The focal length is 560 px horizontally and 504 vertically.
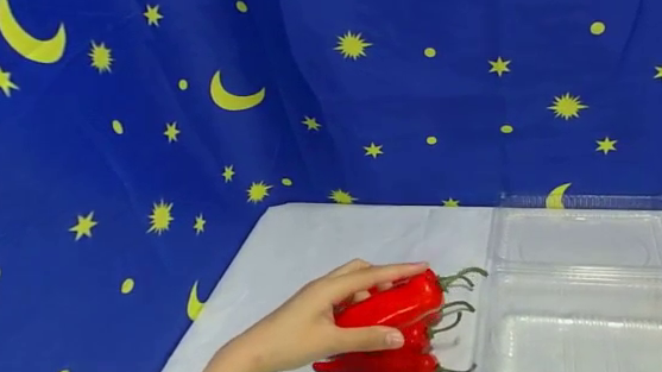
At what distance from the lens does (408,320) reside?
1.444 feet

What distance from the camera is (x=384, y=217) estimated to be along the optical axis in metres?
0.806

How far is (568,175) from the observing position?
0.695 meters

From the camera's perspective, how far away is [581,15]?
21.92 inches

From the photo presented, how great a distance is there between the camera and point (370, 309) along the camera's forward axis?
17.64 inches

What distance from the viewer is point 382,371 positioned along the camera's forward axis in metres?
0.584

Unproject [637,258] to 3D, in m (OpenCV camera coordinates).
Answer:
(0.361, 0.098, 0.627)

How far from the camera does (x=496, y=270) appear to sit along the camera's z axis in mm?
664

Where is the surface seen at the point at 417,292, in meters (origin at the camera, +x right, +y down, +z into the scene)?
(0.068, 0.092, 0.440)

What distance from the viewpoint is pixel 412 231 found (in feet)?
2.500

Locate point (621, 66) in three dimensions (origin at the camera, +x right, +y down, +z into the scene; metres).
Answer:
(0.329, -0.150, 0.586)

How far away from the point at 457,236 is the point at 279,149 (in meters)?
0.287

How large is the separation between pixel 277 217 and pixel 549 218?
15.47 inches

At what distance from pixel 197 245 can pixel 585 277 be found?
0.457m

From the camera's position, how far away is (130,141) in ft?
1.957
